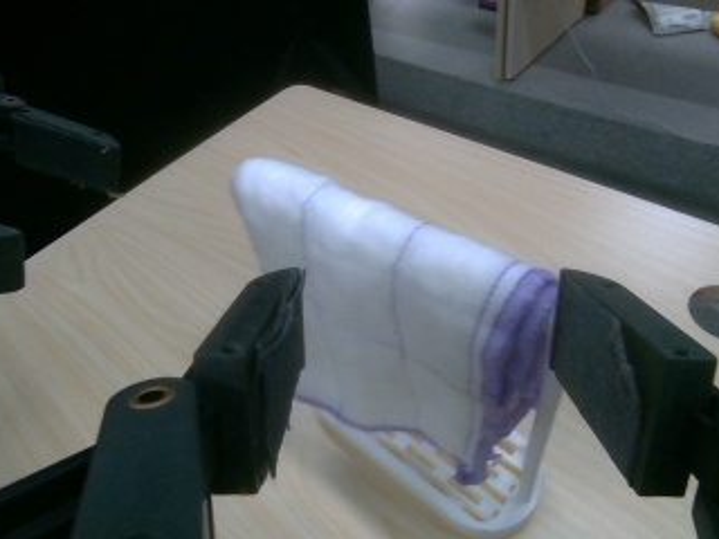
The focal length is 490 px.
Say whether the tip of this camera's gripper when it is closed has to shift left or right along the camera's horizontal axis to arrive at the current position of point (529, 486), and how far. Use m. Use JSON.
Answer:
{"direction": "right", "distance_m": 0.071}

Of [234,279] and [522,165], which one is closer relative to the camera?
[234,279]

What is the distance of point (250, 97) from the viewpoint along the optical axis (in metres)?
1.457

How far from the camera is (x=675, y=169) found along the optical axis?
1278mm

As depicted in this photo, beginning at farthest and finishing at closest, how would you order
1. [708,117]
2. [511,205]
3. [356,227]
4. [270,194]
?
[708,117] → [511,205] → [270,194] → [356,227]

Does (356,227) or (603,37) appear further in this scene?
(603,37)

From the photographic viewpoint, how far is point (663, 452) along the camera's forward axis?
6.6cm

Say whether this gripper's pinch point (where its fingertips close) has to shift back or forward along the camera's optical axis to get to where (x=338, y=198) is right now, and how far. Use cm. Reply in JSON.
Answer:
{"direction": "forward", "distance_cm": 6.6}

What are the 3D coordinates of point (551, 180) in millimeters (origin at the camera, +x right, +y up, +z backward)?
(180, 83, -449)

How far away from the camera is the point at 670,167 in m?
1.288

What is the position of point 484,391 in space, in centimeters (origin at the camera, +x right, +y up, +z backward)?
(4.2, -4.1, -16.1)

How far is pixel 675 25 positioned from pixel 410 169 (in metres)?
1.815

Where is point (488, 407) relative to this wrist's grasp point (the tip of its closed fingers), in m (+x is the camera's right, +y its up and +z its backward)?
(0.031, -0.042, -0.058)

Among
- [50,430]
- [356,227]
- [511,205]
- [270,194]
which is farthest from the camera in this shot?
[511,205]

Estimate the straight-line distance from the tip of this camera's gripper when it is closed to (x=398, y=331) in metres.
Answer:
0.069

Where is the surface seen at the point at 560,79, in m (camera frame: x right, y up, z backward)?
(0.692, 0.653, -1.639)

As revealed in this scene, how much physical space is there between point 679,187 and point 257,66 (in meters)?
1.212

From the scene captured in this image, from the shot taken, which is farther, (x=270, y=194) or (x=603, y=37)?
(x=603, y=37)

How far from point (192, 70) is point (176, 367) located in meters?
1.101

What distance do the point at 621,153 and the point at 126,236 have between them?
1.333m

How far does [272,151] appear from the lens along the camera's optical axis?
1.828 feet

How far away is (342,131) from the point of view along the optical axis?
0.559 m

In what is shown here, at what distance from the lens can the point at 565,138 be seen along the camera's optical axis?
4.746ft

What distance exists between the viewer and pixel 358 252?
0.552 ft

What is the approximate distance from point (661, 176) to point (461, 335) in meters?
1.394

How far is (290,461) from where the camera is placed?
0.323 meters

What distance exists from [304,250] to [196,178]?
408 millimetres
